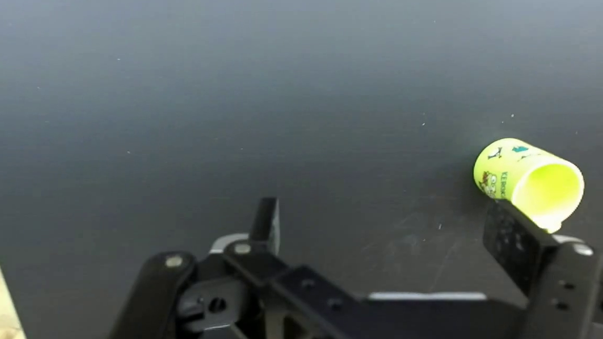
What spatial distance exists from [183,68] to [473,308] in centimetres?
43.9

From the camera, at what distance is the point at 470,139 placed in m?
0.52

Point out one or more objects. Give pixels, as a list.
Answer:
- mug [525,179]

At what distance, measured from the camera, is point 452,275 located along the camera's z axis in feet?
1.94

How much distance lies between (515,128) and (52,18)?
58.1 centimetres

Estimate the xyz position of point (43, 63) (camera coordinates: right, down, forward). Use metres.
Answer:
(-0.294, -0.122, 0.449)

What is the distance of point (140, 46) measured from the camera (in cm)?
44.9

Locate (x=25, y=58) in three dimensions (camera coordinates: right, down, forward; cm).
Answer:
(-31.3, -12.7, 44.6)

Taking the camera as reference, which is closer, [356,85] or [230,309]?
[230,309]

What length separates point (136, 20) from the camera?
17.32 inches

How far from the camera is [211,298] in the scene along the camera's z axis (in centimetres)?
11.3

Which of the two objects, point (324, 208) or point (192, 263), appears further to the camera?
point (324, 208)

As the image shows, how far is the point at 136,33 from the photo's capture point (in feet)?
1.46

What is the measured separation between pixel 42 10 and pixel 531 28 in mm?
570

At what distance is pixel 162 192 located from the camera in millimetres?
513

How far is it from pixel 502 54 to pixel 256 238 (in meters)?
0.47

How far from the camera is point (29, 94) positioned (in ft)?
1.51
